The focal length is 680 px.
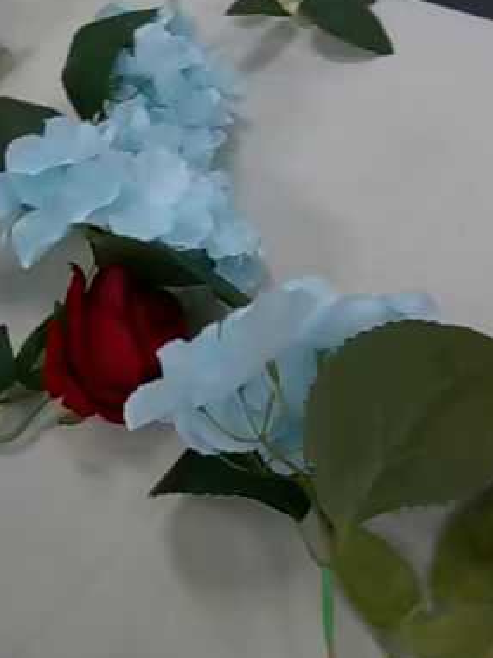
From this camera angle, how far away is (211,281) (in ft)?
1.15

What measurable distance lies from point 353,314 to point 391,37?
1.039 ft

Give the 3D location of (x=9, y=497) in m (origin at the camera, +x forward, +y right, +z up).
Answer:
(0.384, -0.138, -0.098)

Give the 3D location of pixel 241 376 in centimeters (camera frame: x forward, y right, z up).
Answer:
(27.8, -0.2, -2.0)

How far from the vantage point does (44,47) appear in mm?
640

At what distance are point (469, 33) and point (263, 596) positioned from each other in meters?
0.39

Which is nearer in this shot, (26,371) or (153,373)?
(153,373)

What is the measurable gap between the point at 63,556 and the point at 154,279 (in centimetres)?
15.7

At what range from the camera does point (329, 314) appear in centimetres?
26.9

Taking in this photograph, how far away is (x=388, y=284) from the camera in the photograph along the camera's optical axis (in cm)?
39.1

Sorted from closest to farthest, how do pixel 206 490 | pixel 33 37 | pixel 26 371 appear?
pixel 206 490
pixel 26 371
pixel 33 37

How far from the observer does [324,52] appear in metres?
0.52

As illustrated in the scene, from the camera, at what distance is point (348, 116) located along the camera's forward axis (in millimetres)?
475

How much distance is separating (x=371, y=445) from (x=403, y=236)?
6.72 inches

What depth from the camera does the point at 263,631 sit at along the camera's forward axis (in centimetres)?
30.3

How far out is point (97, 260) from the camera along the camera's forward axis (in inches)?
14.71

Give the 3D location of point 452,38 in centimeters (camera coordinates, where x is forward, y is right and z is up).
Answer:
(48.7, 13.9, 19.5)

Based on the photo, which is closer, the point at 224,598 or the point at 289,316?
the point at 289,316

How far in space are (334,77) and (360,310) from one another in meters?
0.29

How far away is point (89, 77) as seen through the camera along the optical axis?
43.9 centimetres

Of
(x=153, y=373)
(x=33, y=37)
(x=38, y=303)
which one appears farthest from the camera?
(x=33, y=37)

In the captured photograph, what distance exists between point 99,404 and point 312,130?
0.25m

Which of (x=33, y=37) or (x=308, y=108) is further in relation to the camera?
(x=33, y=37)
